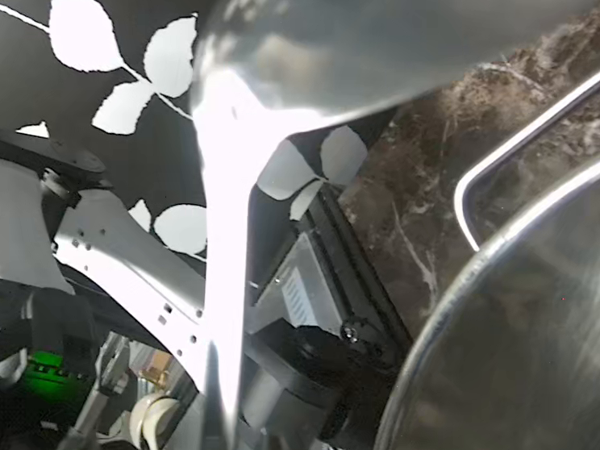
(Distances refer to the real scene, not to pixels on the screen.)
**Question:** what is distance between the spot at column 143, row 285 and the spot at column 156, row 142
Tell me briefly.
**Answer:** About 9.6 inches, straight-line.

**Question:** Please report the distance between the lens and the spot at column 419, row 218. Tell me briefly.
**Answer:** Close to 21.0 inches.

**Question:** Can you tell how far the spot at column 330, row 356 is from the camera? Answer in a sentence.
**Answer:** It's about 17.1 inches away.

**Question:** Could you figure out which of the spot at column 143, row 285 and the spot at column 10, row 266 is farther away? Answer in a sentence.
**Answer:** I think the spot at column 143, row 285.

